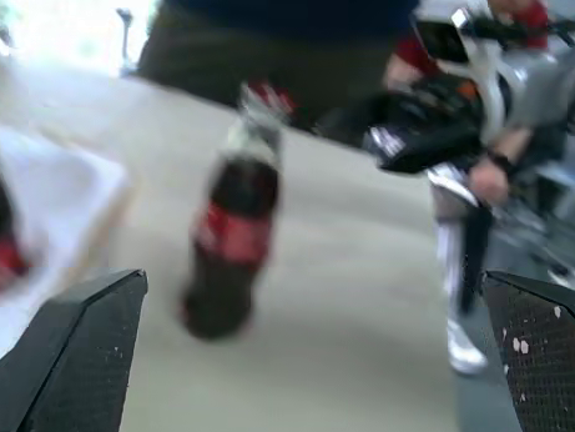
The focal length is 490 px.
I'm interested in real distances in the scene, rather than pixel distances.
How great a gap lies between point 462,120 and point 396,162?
2.18 inches

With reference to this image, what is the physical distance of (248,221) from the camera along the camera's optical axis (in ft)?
0.985

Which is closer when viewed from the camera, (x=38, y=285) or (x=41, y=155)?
(x=38, y=285)

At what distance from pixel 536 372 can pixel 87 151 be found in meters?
0.303

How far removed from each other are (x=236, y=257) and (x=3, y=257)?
13.5 cm

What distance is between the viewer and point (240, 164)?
0.967 ft

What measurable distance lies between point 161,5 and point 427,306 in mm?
727

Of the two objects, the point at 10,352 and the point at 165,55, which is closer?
the point at 10,352

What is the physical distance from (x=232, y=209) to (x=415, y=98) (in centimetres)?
16.9

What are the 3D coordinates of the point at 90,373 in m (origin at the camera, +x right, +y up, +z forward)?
(-0.029, -0.023, 0.070)

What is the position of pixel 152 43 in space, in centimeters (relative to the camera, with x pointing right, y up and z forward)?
(-24.2, 30.9, 89.2)

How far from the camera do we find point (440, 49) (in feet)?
1.205

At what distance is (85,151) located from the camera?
32.1cm

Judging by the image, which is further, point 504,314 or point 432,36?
point 432,36

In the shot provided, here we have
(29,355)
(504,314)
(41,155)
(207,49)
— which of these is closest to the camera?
(29,355)

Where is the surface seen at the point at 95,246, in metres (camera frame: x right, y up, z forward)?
(-0.102, -0.016, 0.258)

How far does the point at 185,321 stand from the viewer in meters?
0.348

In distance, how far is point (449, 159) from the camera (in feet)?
1.159

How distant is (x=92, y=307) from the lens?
0.073 m

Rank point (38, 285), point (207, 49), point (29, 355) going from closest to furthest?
point (29, 355), point (38, 285), point (207, 49)

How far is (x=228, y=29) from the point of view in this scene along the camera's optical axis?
875mm

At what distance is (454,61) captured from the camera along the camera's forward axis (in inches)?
14.32

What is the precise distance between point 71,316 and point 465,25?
339 mm
